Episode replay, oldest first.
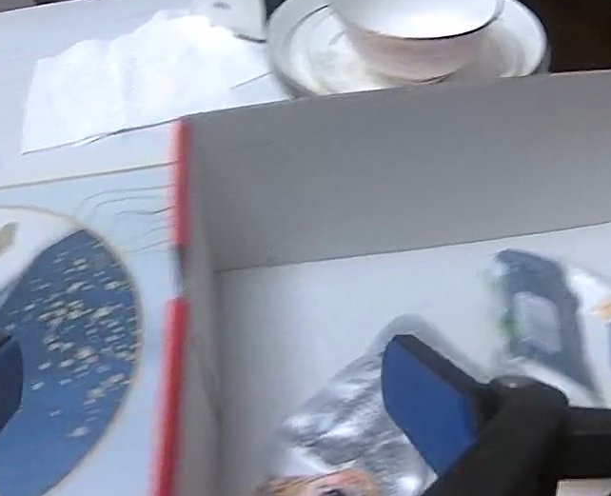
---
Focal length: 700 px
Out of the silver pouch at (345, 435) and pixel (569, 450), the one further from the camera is the silver pouch at (345, 435).
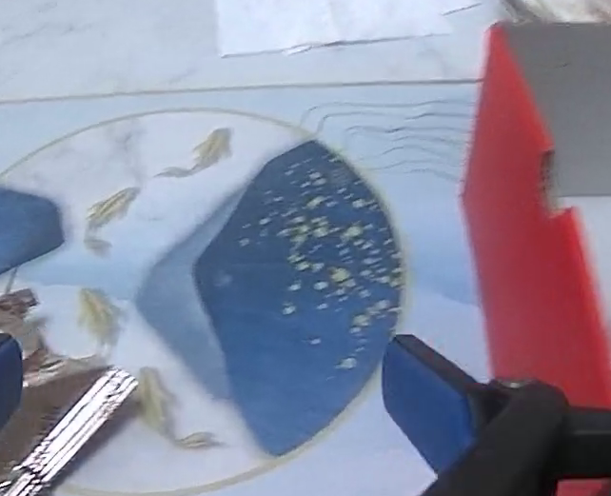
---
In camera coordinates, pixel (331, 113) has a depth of 43.3 centimeters.
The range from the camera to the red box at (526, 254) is 26.5 centimeters.
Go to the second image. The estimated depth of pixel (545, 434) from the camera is 8.9 centimeters.
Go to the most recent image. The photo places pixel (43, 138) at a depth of 42.3 centimeters.
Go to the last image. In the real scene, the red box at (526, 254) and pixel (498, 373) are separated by 6.4 centimeters, point to point.
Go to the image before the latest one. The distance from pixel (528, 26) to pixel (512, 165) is 17.8 centimeters.
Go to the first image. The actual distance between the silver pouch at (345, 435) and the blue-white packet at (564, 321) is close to 10.9 centimeters.
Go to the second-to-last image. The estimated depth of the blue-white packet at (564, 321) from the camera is 29.1 centimeters.
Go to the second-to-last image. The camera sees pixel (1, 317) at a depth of 39.1 centimeters.
